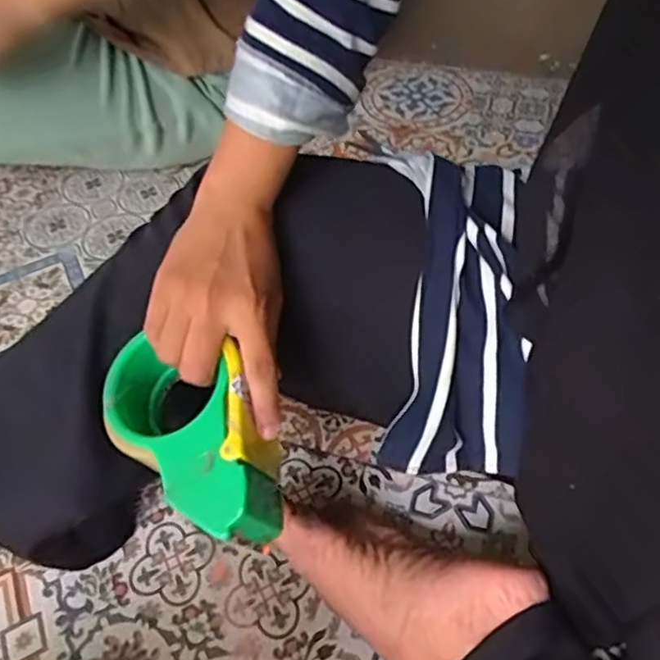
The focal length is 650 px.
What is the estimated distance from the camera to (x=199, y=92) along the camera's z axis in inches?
26.41

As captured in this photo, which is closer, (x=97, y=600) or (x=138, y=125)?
(x=97, y=600)

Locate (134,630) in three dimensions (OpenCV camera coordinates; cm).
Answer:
(-13.2, 20.3, 46.0)

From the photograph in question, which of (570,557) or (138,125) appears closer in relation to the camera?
(570,557)

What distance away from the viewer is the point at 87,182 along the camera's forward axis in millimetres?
750

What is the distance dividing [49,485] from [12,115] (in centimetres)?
37.3

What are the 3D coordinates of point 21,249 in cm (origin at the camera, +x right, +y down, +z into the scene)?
(-32.5, -8.6, 68.9)

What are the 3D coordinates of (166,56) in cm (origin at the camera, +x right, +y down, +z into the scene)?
(-17.0, -28.4, 65.9)

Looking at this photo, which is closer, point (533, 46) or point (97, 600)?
point (97, 600)

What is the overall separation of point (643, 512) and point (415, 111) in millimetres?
633

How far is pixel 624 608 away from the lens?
0.35 m

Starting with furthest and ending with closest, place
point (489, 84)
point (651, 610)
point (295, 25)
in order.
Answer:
point (489, 84) > point (295, 25) > point (651, 610)

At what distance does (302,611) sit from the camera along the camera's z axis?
1.508 feet

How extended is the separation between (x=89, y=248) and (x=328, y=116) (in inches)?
15.80

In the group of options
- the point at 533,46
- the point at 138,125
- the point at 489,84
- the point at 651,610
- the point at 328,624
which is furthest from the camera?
the point at 533,46

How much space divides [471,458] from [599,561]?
10.8cm

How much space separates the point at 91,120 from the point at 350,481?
1.443 feet

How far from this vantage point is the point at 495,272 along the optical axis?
391mm

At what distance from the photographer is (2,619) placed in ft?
1.54

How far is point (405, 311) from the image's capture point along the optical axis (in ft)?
1.55

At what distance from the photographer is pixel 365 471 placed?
0.52 metres

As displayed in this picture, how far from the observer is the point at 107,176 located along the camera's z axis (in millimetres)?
749

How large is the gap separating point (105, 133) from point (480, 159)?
41.6 cm
